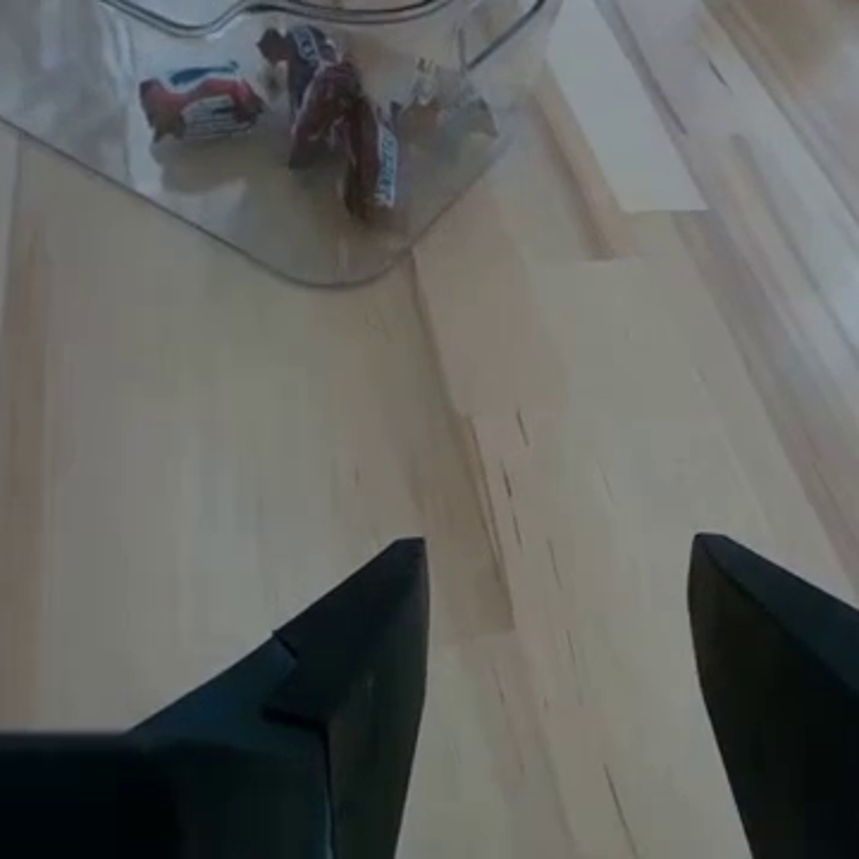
Input: For the fingers to point straight at the candy at pixel (204, 106), how much horizontal and vertical travel is needed?
A. right 4.3 inches / down 2.7 inches
B. left 4.3 inches / up 2.7 inches
C. left 4.3 inches / down 2.7 inches
D. right 4.3 inches / up 2.7 inches
Output: B.
Input: Along the approach axis only, how far from the fingertips to the candy at pixel (204, 106)?
A. 8.6 inches
B. 5.0 inches
C. 24.8 inches
D. 14.6 inches
Output: A.
